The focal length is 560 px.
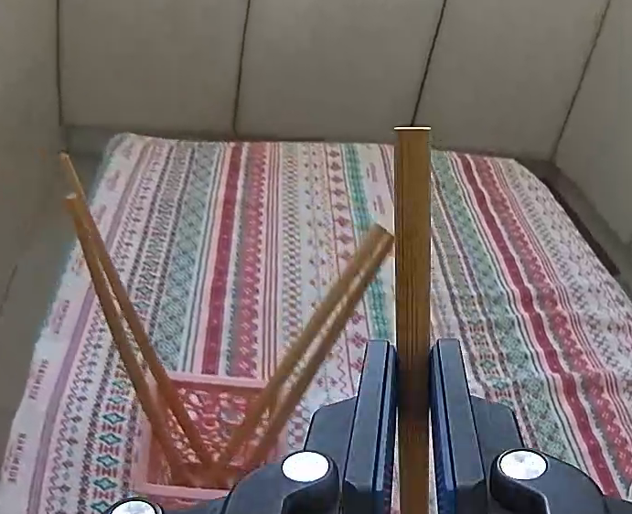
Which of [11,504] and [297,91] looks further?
[297,91]

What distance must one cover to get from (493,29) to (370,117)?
1.110ft

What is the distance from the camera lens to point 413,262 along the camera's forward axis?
10.7cm

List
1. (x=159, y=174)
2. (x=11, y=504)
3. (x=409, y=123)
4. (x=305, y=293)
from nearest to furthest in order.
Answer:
(x=11, y=504), (x=305, y=293), (x=159, y=174), (x=409, y=123)

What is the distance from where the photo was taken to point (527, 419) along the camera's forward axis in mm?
436

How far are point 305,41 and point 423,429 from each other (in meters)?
1.09

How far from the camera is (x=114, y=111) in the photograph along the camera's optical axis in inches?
45.37

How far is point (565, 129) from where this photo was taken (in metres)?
1.30

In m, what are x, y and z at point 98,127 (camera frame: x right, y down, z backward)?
(-0.494, -0.275, -1.172)

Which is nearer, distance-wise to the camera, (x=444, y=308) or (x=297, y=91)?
(x=444, y=308)

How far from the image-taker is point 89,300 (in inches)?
18.77

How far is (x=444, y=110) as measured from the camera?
1238 mm

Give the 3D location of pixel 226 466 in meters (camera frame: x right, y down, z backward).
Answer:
(-0.054, 0.120, -0.307)

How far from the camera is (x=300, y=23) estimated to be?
42.23 inches

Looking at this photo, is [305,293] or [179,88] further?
[179,88]

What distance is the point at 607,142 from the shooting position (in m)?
1.14

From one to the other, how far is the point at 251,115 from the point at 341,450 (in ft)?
3.82

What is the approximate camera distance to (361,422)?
0.316 ft

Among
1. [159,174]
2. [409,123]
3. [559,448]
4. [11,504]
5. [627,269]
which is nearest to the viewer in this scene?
[11,504]

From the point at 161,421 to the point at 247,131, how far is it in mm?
1014

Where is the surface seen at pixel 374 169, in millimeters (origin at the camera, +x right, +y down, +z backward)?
(75, -113, -722)

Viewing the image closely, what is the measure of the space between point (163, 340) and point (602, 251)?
1.09 meters

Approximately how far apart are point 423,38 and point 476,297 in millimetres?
760
